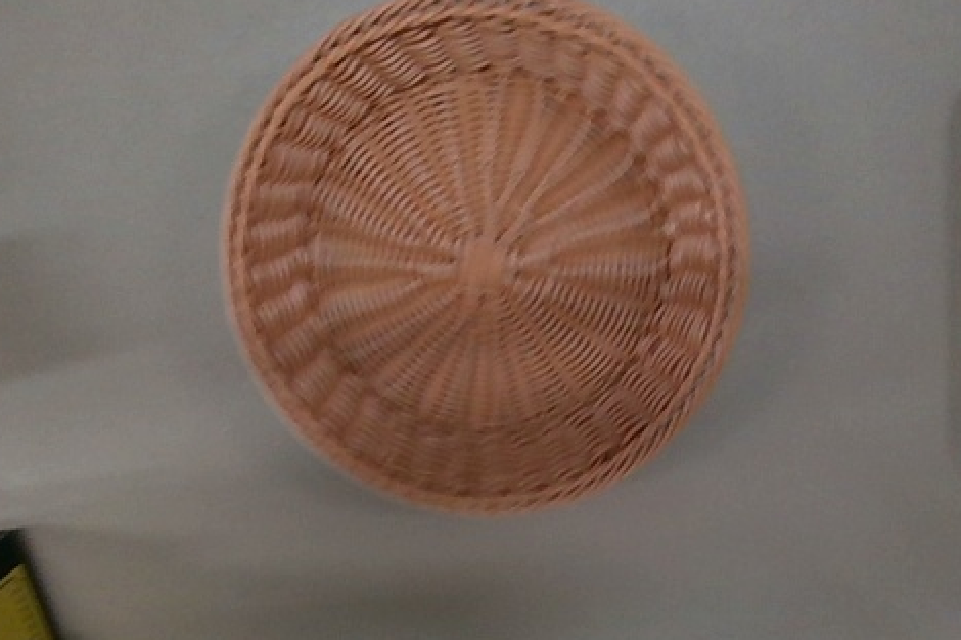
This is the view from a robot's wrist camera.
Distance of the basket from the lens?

Approx. 18.8in.

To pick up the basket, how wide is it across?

Approx. 11.4in.

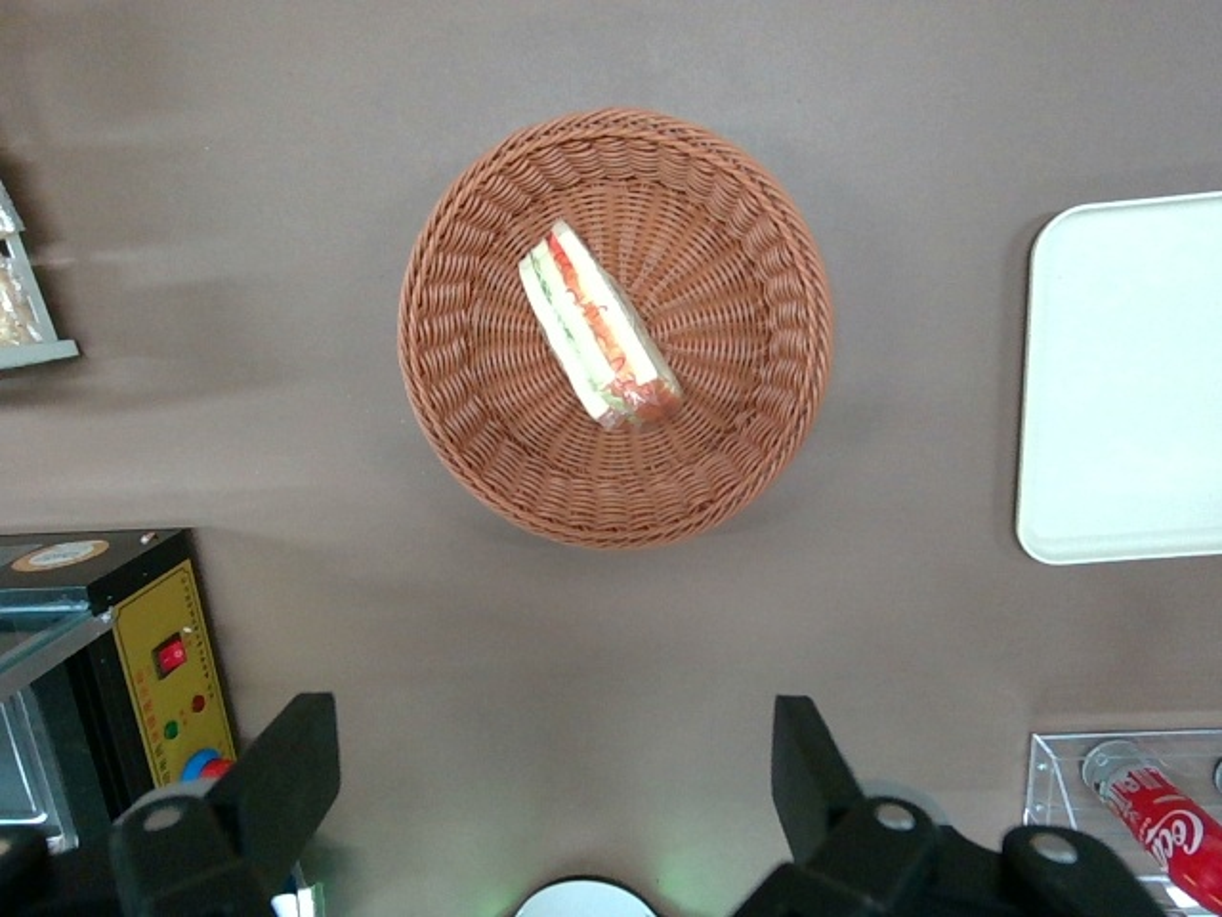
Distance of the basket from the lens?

Approx. 20.3in.

